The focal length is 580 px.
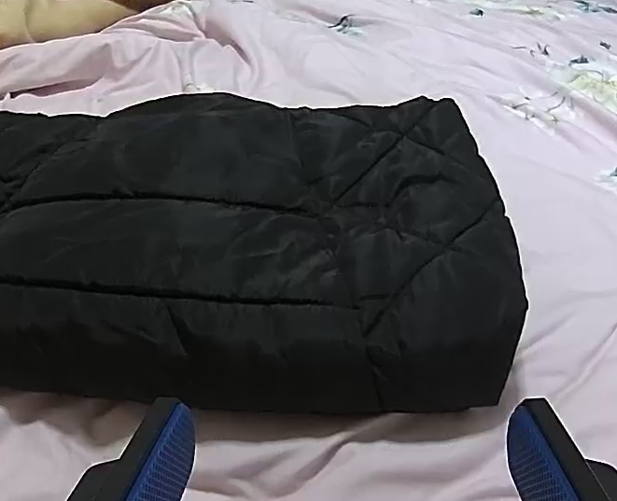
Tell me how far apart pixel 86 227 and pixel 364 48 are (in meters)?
0.58

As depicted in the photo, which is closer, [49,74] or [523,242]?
[523,242]

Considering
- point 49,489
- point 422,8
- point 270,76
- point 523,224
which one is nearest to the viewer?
point 49,489

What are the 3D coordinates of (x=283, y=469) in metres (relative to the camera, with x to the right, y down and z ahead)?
(-0.017, 0.138, 0.345)

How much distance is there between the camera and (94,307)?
0.35 metres

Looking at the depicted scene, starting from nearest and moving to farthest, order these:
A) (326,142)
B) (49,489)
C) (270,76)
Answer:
(49,489) → (326,142) → (270,76)

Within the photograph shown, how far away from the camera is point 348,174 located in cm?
42.3

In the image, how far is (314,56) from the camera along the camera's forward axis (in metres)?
0.80

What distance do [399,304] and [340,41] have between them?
606 millimetres

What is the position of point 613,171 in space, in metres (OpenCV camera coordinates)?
(0.333, -0.089, 0.565)

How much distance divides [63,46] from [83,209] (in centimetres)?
55.7

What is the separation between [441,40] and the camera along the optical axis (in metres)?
0.85

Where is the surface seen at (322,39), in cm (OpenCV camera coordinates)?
(1.8, -32.2, 84.0)

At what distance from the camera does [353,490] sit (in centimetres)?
33.3

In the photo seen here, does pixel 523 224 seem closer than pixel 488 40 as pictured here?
Yes

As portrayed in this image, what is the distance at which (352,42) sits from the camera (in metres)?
0.85

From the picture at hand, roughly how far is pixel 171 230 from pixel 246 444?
0.15 m

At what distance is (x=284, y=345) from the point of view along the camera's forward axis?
1.106 feet

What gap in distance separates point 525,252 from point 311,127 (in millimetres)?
216

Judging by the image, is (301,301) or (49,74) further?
(49,74)

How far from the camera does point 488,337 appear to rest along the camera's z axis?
1.103 feet

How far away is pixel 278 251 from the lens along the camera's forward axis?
36.8 cm

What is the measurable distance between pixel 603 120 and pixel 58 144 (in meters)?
0.60
